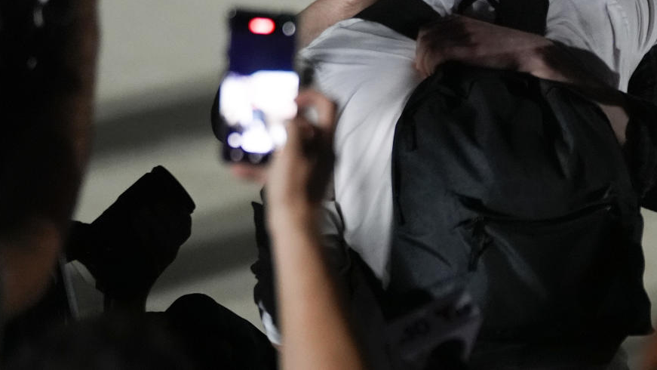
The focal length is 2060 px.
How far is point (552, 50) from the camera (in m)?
2.381
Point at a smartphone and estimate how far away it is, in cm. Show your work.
Position in the image: (259, 83)
Endpoints: (250, 162), (266, 12)
Size in the image = √((266 - 250)² + (162 - 12)²) = 151 px
Physical size ≈ 15.0 cm
Depth = focal length × physical size / size in the image = 2060 × 15.0 / 151 = 204.6 cm
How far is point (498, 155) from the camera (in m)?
2.293
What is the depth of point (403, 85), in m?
2.372
